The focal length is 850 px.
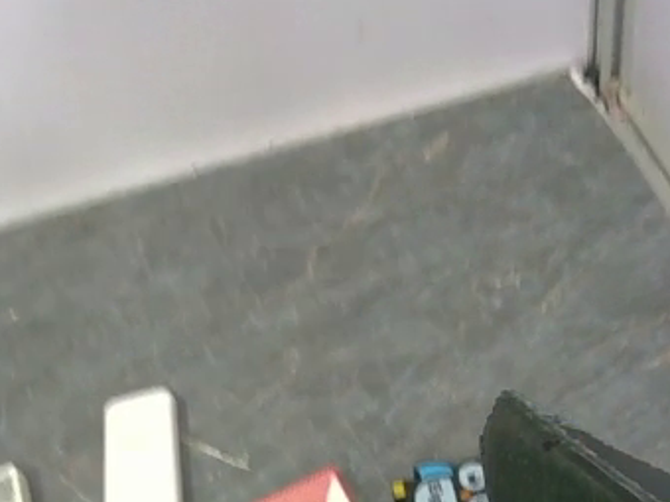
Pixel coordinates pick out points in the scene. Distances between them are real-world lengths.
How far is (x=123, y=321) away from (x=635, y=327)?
393 millimetres

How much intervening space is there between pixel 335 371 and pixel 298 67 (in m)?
0.31

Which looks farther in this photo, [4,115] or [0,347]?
[4,115]

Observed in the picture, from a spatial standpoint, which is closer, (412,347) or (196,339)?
(412,347)

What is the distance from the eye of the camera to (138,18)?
732 millimetres

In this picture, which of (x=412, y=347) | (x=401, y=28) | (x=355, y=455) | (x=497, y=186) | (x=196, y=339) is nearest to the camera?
(x=355, y=455)

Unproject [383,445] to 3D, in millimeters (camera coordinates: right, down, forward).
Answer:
(31, 132, 575)

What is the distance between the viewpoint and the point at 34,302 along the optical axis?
735 millimetres

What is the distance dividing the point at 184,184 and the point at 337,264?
0.20 meters

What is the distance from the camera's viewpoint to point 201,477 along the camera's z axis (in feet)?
1.91

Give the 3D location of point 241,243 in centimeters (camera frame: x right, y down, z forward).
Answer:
(-8.2, -0.6, 73.5)

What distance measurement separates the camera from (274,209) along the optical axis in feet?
2.48

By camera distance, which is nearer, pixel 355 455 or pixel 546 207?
pixel 355 455

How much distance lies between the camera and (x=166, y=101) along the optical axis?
0.79 meters

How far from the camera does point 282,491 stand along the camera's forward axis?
0.56m

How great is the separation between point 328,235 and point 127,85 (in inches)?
9.20

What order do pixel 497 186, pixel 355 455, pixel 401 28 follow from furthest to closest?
1. pixel 401 28
2. pixel 497 186
3. pixel 355 455

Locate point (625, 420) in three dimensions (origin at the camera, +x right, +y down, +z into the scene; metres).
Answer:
(0.183, 0.109, 0.558)

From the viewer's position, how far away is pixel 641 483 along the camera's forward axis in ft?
0.34

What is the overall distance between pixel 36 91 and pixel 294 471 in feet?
1.40

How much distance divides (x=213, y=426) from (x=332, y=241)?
0.631 feet

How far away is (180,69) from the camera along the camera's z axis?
30.35 inches

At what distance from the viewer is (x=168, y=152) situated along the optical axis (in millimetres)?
825
